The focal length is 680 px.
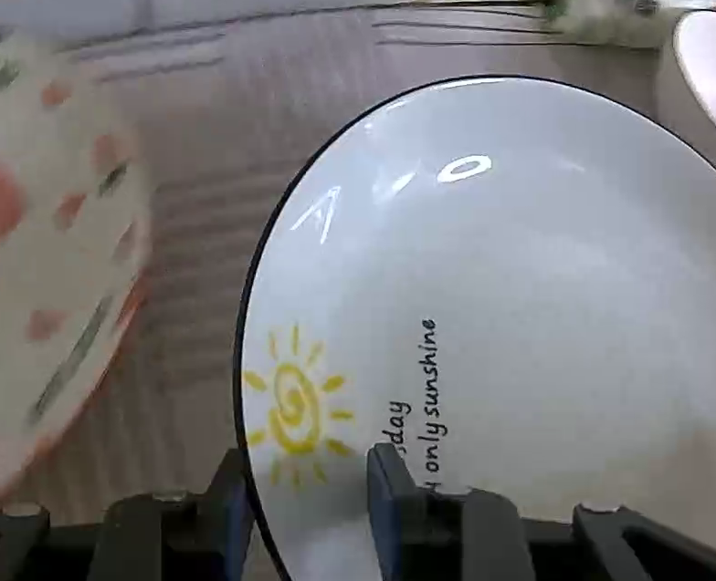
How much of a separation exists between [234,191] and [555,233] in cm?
12.5

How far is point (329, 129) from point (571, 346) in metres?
0.144

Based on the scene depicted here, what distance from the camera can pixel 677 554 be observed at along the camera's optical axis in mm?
80

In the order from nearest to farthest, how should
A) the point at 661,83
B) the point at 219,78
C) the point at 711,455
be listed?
the point at 711,455 < the point at 219,78 < the point at 661,83

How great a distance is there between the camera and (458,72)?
0.316m

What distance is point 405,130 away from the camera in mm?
189

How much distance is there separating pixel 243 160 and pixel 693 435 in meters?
0.196

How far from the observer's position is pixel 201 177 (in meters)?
0.262

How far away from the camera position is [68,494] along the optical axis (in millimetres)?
202

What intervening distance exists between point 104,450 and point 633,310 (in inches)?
7.06

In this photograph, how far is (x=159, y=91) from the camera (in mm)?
276

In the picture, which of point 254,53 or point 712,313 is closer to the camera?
point 712,313

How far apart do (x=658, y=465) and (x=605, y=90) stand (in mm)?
218

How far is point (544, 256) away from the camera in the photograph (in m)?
0.204

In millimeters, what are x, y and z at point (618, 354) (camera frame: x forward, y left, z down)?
(203, -82, 19)

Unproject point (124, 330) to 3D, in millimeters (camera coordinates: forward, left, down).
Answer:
(219, 78, 13)

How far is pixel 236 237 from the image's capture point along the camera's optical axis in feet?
0.835

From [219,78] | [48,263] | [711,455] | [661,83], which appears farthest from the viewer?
[661,83]

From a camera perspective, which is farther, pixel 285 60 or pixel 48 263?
pixel 285 60

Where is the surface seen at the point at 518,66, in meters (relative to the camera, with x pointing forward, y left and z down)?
(0.329, -0.083, -0.114)

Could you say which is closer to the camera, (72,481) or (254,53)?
(72,481)

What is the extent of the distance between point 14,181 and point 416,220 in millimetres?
160

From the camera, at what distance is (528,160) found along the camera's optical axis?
20.5 cm
